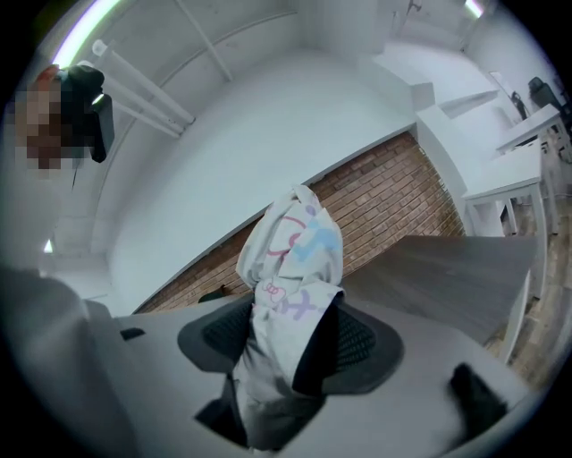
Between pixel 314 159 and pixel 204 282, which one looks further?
pixel 204 282

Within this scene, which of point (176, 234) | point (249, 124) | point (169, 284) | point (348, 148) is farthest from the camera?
point (169, 284)

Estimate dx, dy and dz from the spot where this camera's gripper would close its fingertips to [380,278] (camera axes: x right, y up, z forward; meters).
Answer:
(0.471, -0.197, 0.477)

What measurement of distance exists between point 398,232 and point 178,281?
2106mm

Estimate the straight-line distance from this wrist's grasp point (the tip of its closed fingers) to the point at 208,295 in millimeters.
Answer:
1234

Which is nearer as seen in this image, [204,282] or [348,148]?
[348,148]

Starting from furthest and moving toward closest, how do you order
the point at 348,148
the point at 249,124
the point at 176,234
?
the point at 176,234, the point at 249,124, the point at 348,148

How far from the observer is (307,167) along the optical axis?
823mm

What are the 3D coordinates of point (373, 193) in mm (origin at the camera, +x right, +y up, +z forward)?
(608, 254, 861)

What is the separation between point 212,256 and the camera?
3.598ft

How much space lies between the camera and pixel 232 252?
1.055 meters

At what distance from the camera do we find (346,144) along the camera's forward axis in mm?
775

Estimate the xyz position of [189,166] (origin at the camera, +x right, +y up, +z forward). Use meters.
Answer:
(-0.934, 0.586, 1.039)

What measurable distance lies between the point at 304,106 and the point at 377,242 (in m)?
1.174

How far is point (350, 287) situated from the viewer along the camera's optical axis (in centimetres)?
68.9

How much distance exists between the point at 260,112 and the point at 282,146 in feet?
1.460

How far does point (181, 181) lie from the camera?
1050 mm

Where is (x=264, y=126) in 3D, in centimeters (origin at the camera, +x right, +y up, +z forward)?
(-18.9, 80.0, 89.9)

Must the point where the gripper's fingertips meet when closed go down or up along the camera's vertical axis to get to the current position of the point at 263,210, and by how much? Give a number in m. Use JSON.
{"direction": "up", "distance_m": 0.177}

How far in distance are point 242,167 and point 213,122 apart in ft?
2.322

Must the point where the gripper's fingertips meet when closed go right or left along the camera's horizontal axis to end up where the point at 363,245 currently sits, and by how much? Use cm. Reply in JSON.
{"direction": "right", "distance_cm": 52.8}

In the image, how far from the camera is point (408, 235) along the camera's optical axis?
2.492 ft

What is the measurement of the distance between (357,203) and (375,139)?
18.51 inches

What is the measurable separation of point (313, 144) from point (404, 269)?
90.6 centimetres

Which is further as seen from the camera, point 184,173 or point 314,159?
point 184,173

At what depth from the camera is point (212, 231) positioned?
951mm

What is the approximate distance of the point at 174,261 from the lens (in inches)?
40.97
